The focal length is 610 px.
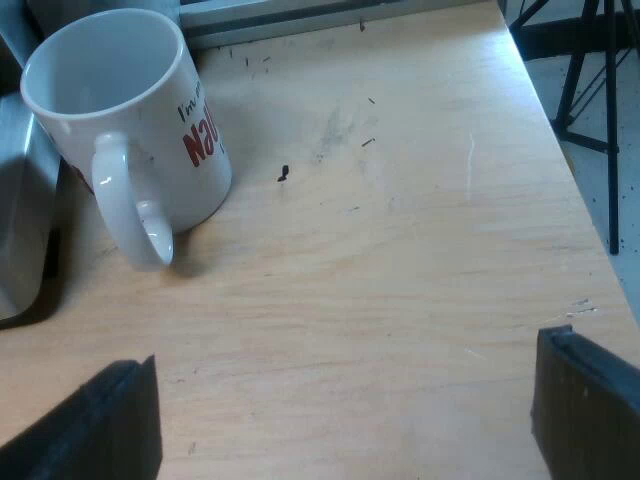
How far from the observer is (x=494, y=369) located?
0.937 feet

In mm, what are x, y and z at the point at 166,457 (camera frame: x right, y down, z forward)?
(-74, 94, 281)

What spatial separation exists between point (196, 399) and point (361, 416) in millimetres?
80

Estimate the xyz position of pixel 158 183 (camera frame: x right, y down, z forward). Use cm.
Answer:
(-8.8, -3.5, 31.8)

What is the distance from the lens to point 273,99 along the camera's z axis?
414mm

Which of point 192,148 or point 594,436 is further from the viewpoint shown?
point 192,148

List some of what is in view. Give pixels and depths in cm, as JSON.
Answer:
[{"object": "white mug", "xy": [130, 120], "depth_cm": 28.4}]

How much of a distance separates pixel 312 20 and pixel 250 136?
0.110 metres

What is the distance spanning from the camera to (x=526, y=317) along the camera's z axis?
299mm

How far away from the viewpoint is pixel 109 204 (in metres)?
0.275

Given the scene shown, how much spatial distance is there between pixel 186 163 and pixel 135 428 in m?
0.244

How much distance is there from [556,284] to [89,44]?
0.895 feet

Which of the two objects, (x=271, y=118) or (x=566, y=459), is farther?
(x=271, y=118)

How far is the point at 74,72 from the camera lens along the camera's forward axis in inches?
12.99

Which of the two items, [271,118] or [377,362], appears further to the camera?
[271,118]

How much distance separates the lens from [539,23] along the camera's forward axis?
1.426 meters

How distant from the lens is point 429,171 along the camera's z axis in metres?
0.361

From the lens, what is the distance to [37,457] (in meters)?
0.072
